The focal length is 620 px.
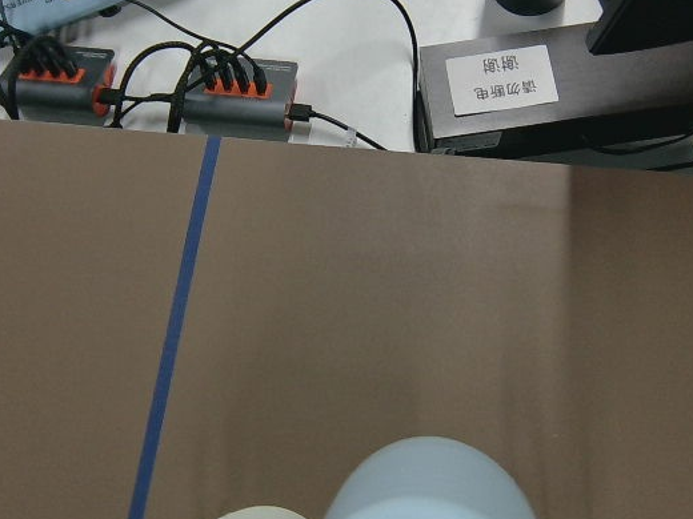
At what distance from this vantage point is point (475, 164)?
1.371 ft

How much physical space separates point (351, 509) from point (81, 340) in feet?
1.03

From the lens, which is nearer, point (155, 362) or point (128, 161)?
point (155, 362)

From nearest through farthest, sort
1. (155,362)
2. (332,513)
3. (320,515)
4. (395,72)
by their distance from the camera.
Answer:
(332,513), (320,515), (155,362), (395,72)

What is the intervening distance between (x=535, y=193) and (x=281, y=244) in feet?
0.57

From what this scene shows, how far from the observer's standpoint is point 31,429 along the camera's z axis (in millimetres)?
414

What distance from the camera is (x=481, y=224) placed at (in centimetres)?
41.0

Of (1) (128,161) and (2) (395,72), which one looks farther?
(2) (395,72)

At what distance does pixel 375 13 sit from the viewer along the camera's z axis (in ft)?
1.86

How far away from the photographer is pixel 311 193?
0.43 metres

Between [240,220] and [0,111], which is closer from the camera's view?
[240,220]

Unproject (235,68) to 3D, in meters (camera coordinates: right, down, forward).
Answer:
(-0.091, -0.157, 0.506)

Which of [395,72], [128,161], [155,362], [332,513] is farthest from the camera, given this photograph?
[395,72]

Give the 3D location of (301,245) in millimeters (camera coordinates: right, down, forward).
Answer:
(-30, -10, 420)

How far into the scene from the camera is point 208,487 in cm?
39.3

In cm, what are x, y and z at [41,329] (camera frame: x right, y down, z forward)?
(-20.6, 4.7, 42.8)

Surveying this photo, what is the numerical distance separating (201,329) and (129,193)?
0.11 metres

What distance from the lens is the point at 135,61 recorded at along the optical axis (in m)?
0.49

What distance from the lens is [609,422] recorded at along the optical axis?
37.5 cm

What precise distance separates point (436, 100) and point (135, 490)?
1.124 ft

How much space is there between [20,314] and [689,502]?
444 millimetres

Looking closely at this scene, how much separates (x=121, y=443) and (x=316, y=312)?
0.15 meters

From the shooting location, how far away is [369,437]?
389 mm
